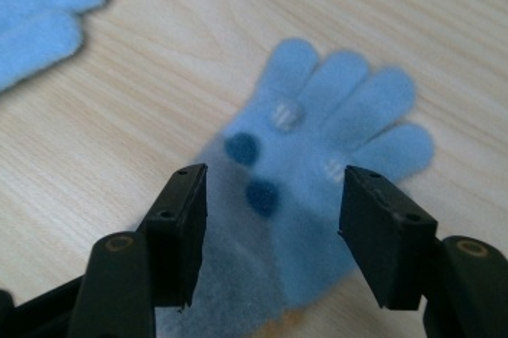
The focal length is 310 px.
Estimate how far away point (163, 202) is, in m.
0.077
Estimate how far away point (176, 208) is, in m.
0.073
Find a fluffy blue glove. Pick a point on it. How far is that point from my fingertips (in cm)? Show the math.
Where the fingertips would meet: at (268, 183), depth ~ 11.2 cm
Fluffy blue glove: at (315, 124), depth ~ 12.0 cm
Ahead = object depth - fingertip depth = 12.0 - 11.2 = 0.8 cm
Right of the fingertips ~ 1.9 cm
Down from the fingertips ~ -2.2 cm
Total distance = sqrt(ahead**2 + right**2 + down**2) = sqrt(0.8**2 + 1.9**2 + (-2.2)**2) = 3.0 cm
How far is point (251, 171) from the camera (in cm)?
11.5
